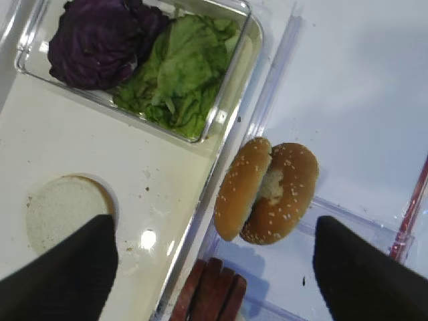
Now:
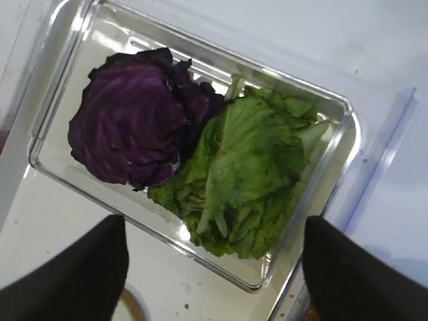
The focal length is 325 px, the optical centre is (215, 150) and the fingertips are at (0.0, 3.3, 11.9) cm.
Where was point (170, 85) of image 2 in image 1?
[127, 6]
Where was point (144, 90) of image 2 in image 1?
[107, 10]
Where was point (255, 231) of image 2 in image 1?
[196, 115]
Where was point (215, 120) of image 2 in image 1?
[163, 35]
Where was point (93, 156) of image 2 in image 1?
[69, 66]
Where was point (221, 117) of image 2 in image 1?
[167, 32]
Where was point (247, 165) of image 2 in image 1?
[187, 65]
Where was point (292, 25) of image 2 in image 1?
out of view
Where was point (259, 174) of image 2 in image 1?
[196, 70]
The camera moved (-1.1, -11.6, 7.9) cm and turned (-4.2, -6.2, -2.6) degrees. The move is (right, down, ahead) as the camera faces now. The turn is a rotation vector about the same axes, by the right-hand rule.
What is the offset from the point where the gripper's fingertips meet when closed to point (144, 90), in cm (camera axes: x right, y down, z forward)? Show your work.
Match in image 1: (107, 10)
Lens distortion: small
Corrected for the turn = (107, 10) rotated by (4.2, 6.2, 2.6) degrees = (149, -19)
Disparity in y = -19 - 90 = -109 px
Pixels from centre = -19 - 150 = -169 px
Depth = (focal length × move down - pixels from centre × move ahead) / disparity = (325 × (-11.6) - (-169) × 7.9) / (-109) = (-3770 - (-1335.1)) / (-109) = -2434.9 / (-109) = 22.3 cm
Right of the camera = (x - centre x) × depth / focal length = (144 - 215) × 22.3 / 325 = -4.9 cm
Down from the camera = (y - centre y) × depth / focal length = (90 - 150) × 22.3 / 325 = -4.1 cm
Offset = (right, down, depth) - fingertips = (-4.9, -4.1, 22.3) - (0.0, 3.3, 11.9) = (-4.9, -7.4, 10.4) cm
Between the fingers? no
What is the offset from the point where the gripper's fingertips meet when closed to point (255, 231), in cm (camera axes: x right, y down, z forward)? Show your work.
Match in image 1: (196, 115)
Lens distortion: small
Corrected for the turn = (196, 115) rotated by (4.2, 6.2, 2.6) degrees = (233, 91)
Disparity in y = 91 - 231 = -140 px
Pixels from centre = 91 - 150 = -59 px
Depth = (focal length × move down - pixels from centre × move ahead) / disparity = (325 × (-11.6) - (-59) × 7.9) / (-140) = (-3770 - (-466.1)) / (-140) = -3303.9 / (-140) = 23.6 cm
Right of the camera = (x - centre x) × depth / focal length = (255 - 215) × 23.6 / 325 = 2.9 cm
Down from the camera = (y - centre y) × depth / focal length = (231 - 150) × 23.6 / 325 = 5.9 cm
Offset = (right, down, depth) - fingertips = (2.9, 5.9, 23.6) - (0.0, 3.3, 11.9) = (2.9, 2.6, 11.7) cm
Between the fingers? no
